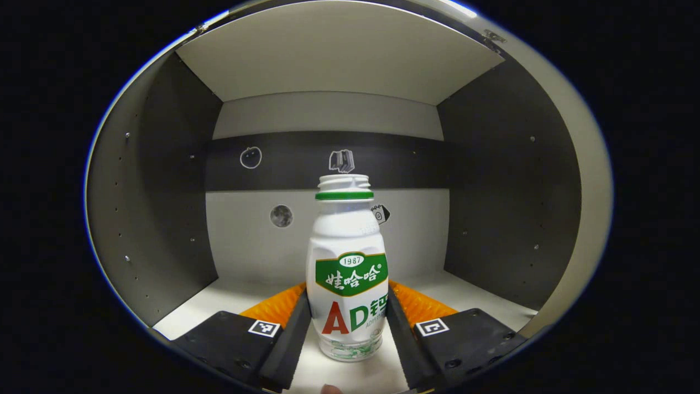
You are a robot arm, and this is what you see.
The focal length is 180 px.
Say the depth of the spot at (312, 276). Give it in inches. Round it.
4in

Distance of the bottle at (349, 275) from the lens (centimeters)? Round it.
9cm

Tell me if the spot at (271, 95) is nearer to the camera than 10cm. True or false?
False

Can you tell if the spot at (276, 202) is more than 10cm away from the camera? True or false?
True

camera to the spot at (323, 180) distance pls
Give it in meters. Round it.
0.11m

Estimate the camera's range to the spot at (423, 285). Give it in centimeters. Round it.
30cm

